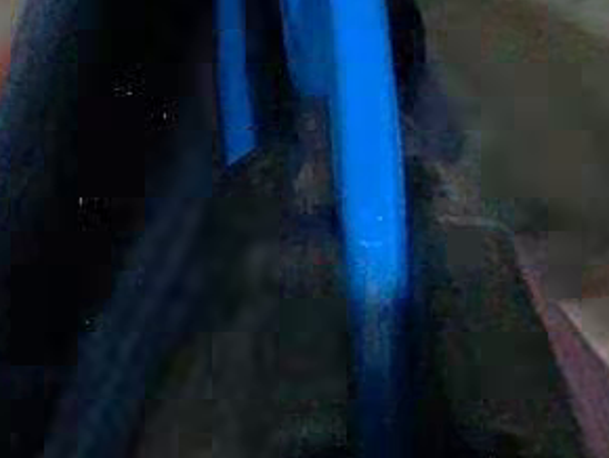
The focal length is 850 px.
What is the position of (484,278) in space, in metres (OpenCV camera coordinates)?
(0.014, 0.004, 0.069)

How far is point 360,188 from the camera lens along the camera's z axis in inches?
2.79

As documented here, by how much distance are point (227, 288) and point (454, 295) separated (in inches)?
0.70

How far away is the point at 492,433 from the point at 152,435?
24 millimetres

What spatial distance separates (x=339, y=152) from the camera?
7.3 centimetres

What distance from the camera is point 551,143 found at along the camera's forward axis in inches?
35.76

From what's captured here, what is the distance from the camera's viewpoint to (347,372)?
62 mm

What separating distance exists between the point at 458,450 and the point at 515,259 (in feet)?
0.062

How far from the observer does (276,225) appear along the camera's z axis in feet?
0.236

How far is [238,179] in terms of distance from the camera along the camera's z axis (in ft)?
0.260

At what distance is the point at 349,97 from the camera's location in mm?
73

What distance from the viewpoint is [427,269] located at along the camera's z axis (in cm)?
6.8

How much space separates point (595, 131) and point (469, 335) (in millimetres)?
835

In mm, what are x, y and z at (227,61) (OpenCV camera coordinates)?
(-11, -24, 120)

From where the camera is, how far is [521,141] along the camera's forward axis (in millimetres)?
944

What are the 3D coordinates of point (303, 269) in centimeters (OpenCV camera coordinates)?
(0.0, 0.3, 6.8)
